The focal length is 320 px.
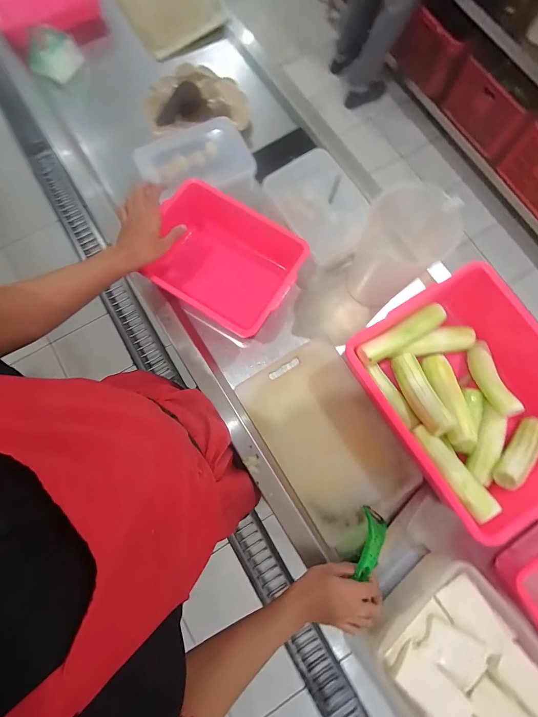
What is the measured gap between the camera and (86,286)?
493 millimetres

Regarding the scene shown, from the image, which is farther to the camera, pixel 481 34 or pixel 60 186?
pixel 60 186

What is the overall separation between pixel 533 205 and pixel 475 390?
4.952ft

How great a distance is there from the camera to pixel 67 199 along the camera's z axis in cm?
175.7

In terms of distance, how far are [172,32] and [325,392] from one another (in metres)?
1.097

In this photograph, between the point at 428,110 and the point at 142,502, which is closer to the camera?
the point at 142,502

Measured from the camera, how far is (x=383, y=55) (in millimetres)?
1679

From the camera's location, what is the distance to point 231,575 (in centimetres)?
130.4

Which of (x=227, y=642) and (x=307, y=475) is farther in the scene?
(x=307, y=475)

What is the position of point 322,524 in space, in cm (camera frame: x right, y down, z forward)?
(10.1, 31.4, 59.6)

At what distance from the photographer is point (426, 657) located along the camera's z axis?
48.3cm

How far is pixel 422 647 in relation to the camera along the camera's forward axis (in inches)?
19.15

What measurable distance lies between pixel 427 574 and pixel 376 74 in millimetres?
2356

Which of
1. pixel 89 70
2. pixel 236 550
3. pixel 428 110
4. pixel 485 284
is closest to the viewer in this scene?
pixel 485 284

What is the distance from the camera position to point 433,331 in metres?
0.631

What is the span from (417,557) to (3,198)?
2286 millimetres

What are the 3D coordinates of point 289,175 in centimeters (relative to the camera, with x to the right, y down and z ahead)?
(4.5, -40.6, 70.2)

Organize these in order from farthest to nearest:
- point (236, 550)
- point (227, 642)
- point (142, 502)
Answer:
point (236, 550) > point (227, 642) > point (142, 502)

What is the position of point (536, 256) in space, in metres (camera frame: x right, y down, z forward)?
(1.406, -0.537, 1.659)

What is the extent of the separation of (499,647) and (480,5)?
2.174 m

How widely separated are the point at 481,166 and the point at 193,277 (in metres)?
1.762

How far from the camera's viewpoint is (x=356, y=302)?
717mm

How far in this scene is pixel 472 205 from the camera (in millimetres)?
1734
